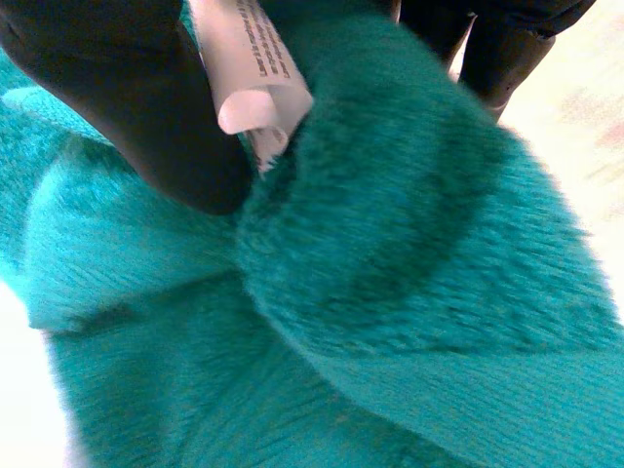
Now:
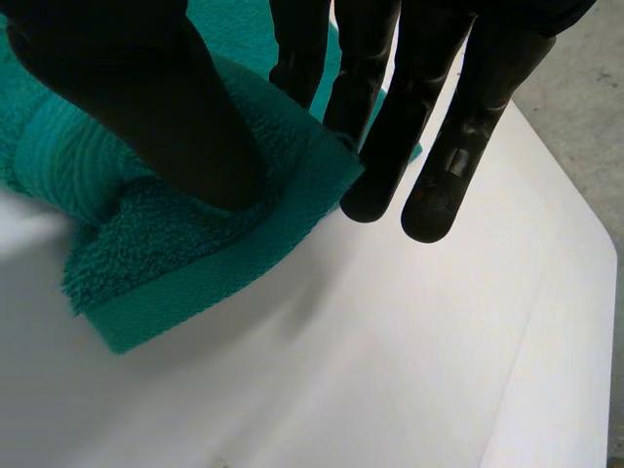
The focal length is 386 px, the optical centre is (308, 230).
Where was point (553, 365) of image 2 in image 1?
out of view
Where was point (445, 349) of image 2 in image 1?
out of view
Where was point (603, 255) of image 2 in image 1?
out of view
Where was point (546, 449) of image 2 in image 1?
out of view
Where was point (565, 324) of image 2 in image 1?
out of view
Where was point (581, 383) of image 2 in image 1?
out of view
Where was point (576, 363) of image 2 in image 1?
out of view
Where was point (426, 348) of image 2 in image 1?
out of view
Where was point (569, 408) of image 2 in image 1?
out of view
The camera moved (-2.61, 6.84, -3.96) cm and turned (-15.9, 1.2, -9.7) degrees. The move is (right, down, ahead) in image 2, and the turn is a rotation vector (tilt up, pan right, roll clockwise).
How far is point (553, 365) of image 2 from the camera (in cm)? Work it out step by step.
Match in image 1: out of view, so can't triangulate
Depth ≈ 33.7 cm
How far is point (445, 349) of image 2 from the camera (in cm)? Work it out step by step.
Match in image 1: out of view, so can't triangulate
Depth ≈ 26.2 cm
